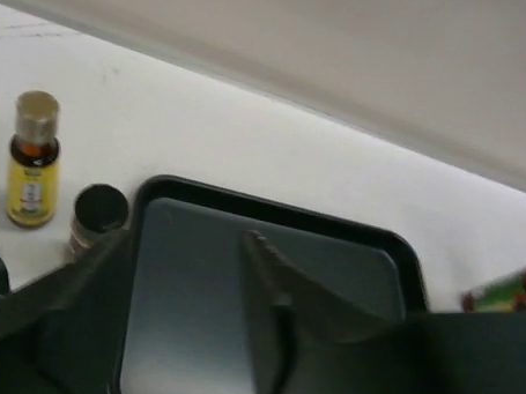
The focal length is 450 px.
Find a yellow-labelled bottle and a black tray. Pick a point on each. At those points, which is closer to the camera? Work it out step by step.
Yellow-labelled bottle: at (34, 146), depth ~ 31.9 cm
Black tray: at (183, 383), depth ~ 38.9 cm
Comparison: 31.9 < 38.9
Closer to the camera: yellow-labelled bottle
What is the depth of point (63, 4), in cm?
57.2
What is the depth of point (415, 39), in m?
0.540
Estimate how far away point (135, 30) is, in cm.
59.4
